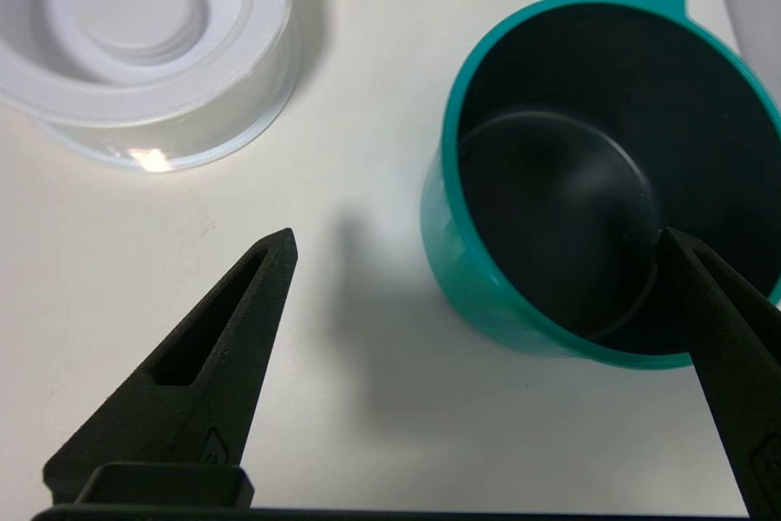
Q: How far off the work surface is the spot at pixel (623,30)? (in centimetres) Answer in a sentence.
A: It's 5.9 cm up.
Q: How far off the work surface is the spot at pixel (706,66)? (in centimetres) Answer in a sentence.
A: Its height is 6.3 cm.
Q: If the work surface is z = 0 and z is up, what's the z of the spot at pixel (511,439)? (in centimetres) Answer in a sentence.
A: It's 0.0 cm up.
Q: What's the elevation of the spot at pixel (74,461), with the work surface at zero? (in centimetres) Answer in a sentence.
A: It's 10.9 cm up.
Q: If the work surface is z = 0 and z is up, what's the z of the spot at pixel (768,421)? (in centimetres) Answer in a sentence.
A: It's 11.6 cm up.
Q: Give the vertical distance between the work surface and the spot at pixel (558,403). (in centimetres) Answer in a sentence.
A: It's 0.0 cm up.
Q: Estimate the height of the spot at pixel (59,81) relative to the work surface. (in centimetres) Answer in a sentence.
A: Its height is 3.3 cm.
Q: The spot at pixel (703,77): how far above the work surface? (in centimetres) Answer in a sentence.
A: It's 5.9 cm up.
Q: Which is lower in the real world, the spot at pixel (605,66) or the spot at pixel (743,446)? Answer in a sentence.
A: It's the spot at pixel (605,66).
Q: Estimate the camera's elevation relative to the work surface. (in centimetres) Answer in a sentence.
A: It's 18.2 cm up.
